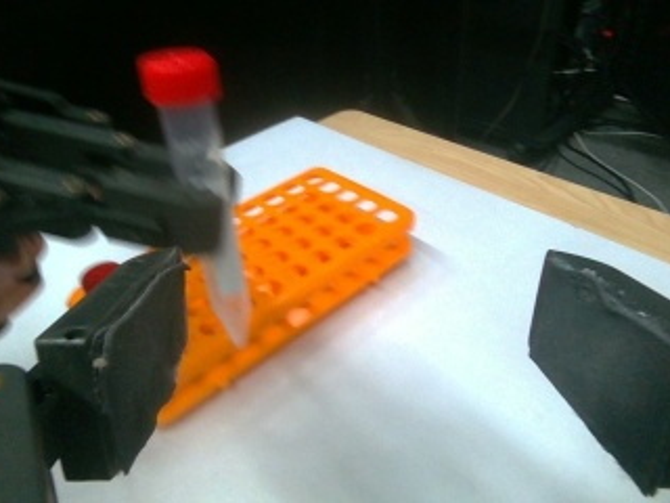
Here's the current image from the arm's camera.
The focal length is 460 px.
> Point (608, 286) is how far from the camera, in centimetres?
around 7.4 centimetres
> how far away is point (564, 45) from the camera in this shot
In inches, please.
around 61.5 inches
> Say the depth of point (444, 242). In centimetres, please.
around 40.2 centimetres
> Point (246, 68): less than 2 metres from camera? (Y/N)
Y
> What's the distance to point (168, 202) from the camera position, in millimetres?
around 141 millimetres
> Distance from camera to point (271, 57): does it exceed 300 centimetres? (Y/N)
N
